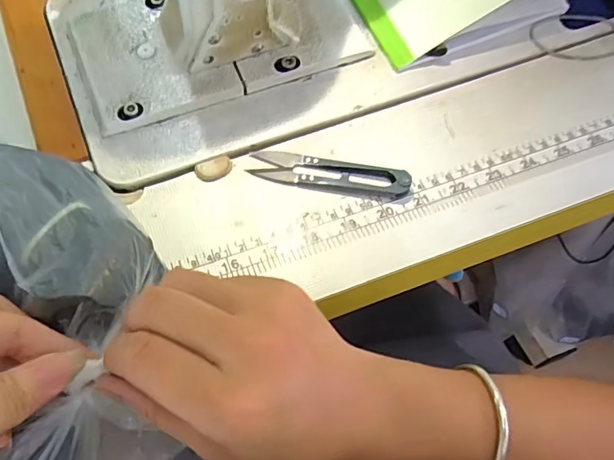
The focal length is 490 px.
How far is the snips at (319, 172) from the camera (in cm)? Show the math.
Edges: (250, 155), (411, 179)
True size ≈ 10.4 cm
Apparent size = √((411 - 250)² + (179 - 155)²) = 163 px
Depth = focal length · true size / apparent size = 490 · 10.4 / 163 = 31.3 cm
